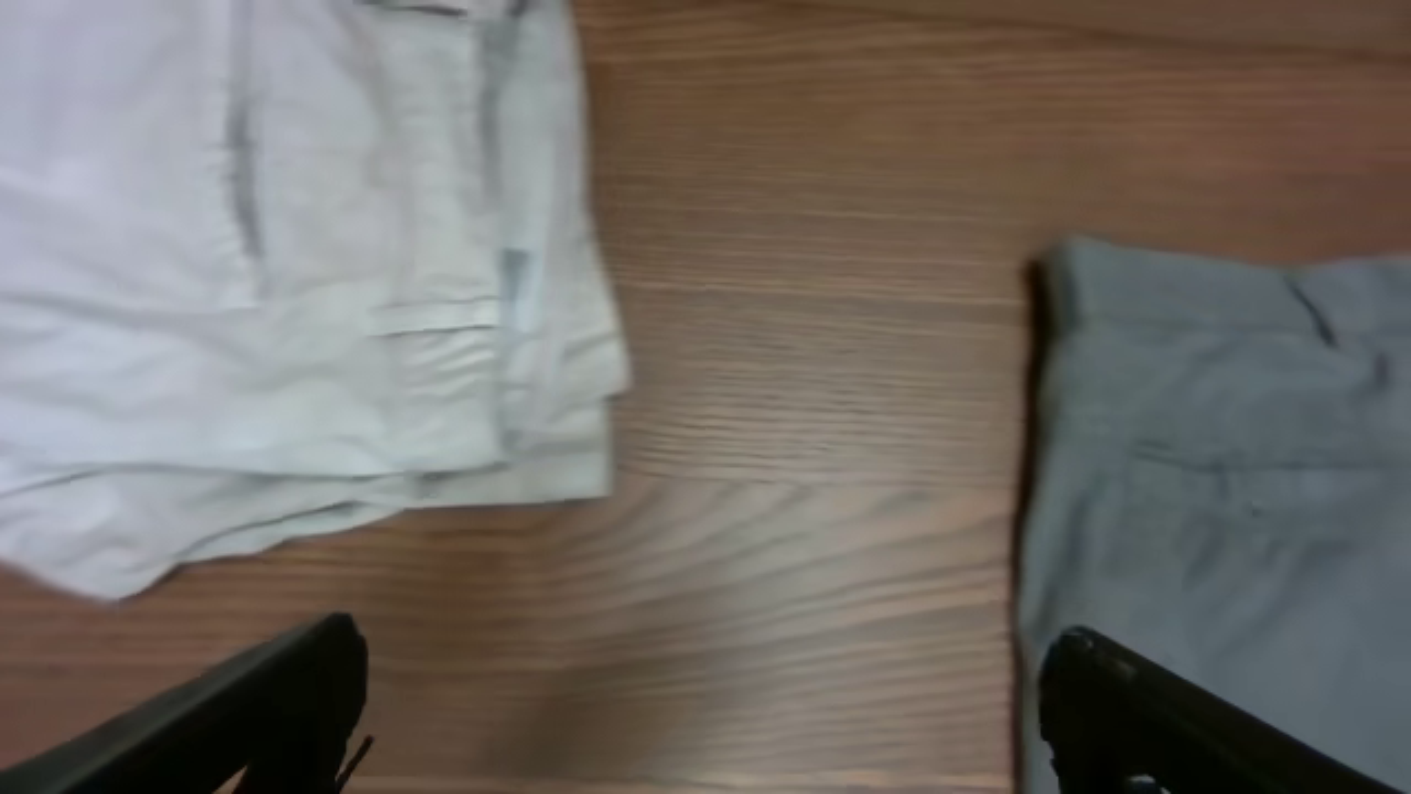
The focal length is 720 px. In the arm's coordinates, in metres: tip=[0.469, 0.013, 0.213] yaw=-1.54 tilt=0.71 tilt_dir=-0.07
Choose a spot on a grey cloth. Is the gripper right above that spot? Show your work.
Grey cloth: pixel (1218, 521)
Spot straight below the gripper: (658, 602)
Gap right in the image ≈ 0.261 m
Gap up in the image ≈ 0.037 m
Image right, in the arm's axes = (cos(yaw), sin(yaw)) = (cos(-1.54), sin(-1.54)) = (0.031, -1.000)
Image up, in the arm's axes = (-sin(yaw), cos(yaw)) = (1.000, 0.031)
Move = gap right × image right + gap up × image up = 0.261 × (0.031, -1.000) + 0.037 × (1.000, 0.031) = (0.045, -0.260) m
Goal = tip + move = (0.469, 0.013) + (0.045, -0.260) = (0.514, -0.247) m
Distance to move = √(0.045² + (-0.260)²) = 0.264 m
Lined up (within 0.02 m)? 0.264 ≥ 0.02, so no
